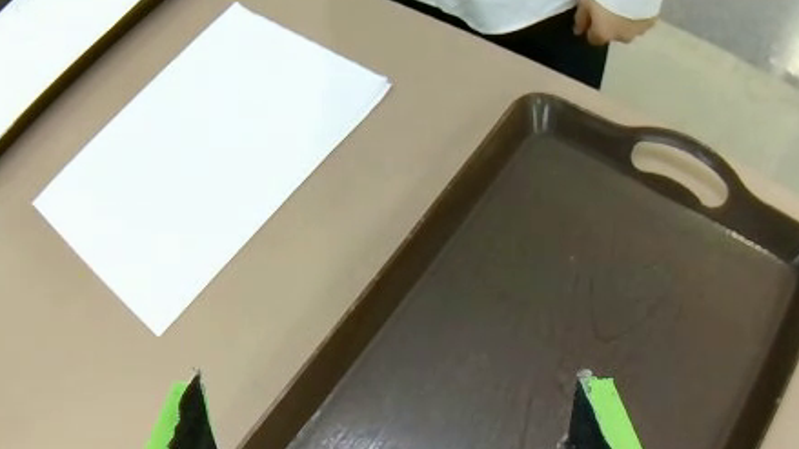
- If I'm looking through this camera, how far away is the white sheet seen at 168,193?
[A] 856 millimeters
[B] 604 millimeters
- [B] 604 millimeters
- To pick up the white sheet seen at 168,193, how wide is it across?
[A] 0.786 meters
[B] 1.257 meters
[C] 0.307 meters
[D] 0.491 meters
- [C] 0.307 meters
